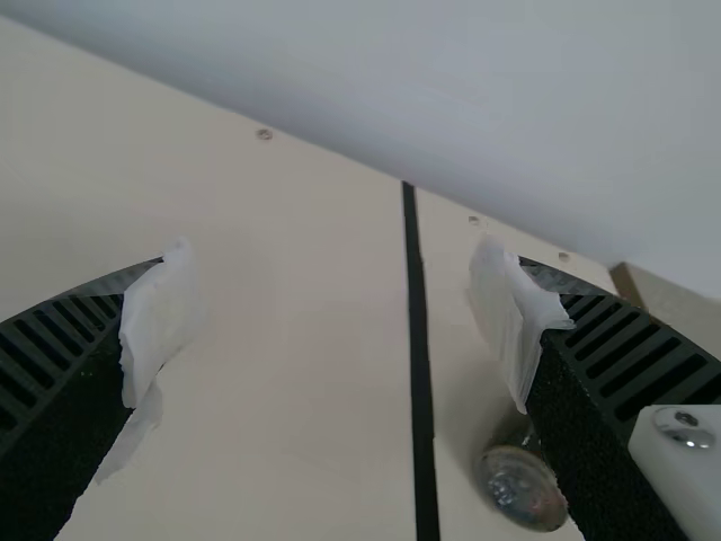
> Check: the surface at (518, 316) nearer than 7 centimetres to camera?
no
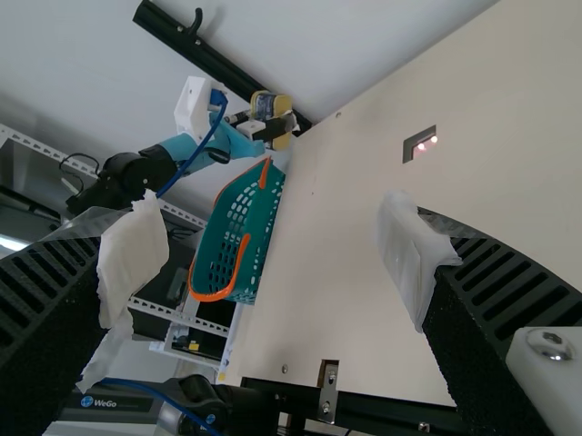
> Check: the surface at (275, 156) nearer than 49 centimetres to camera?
no
